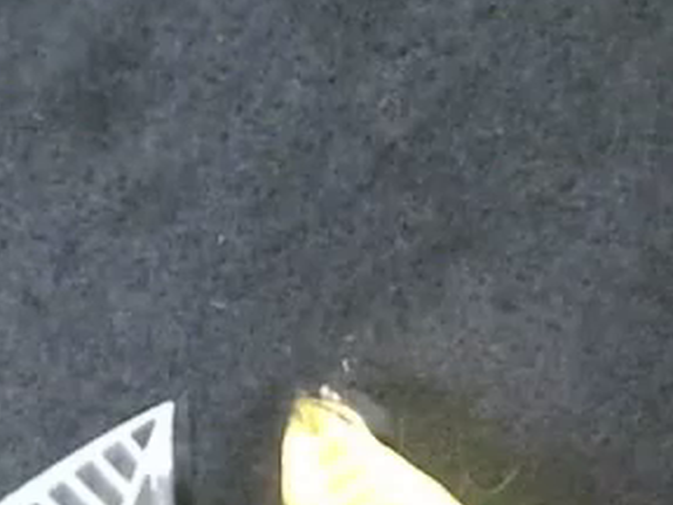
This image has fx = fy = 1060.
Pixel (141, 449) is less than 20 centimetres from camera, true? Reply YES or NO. YES
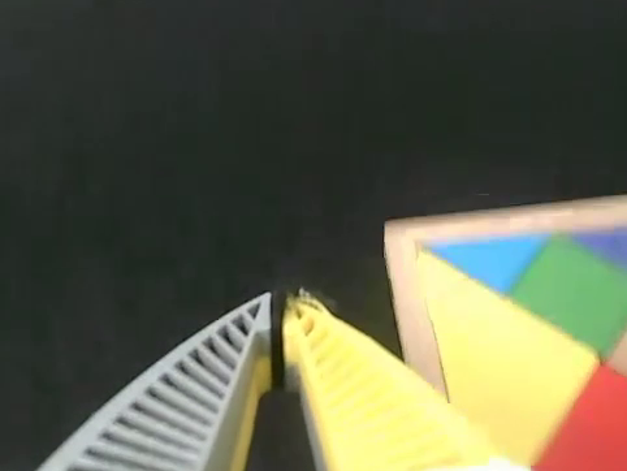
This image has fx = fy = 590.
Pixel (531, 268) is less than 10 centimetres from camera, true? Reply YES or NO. NO
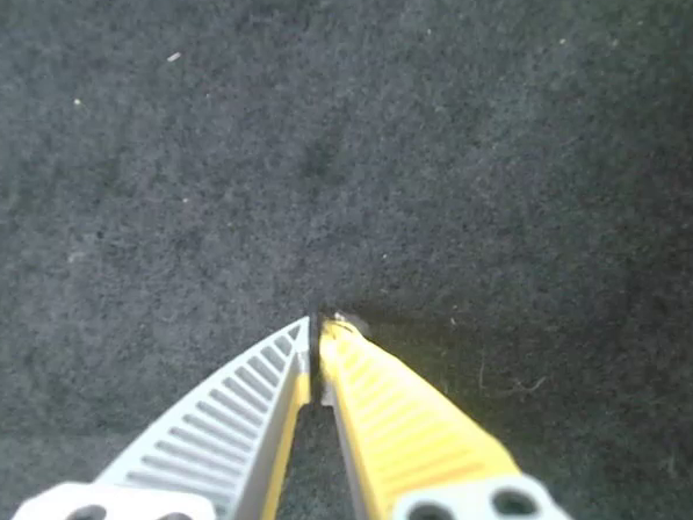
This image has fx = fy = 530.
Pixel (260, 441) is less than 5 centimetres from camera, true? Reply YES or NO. NO
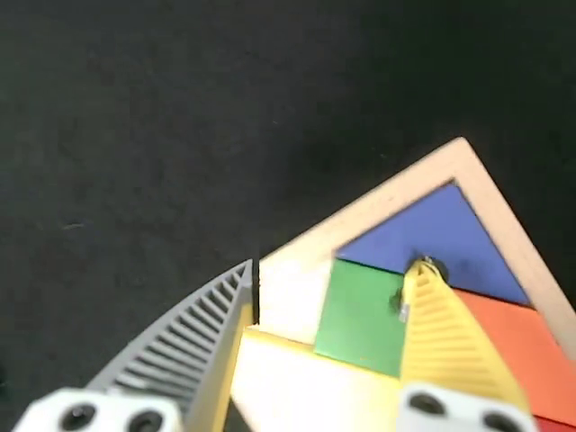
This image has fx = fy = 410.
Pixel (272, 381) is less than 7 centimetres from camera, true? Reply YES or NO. NO
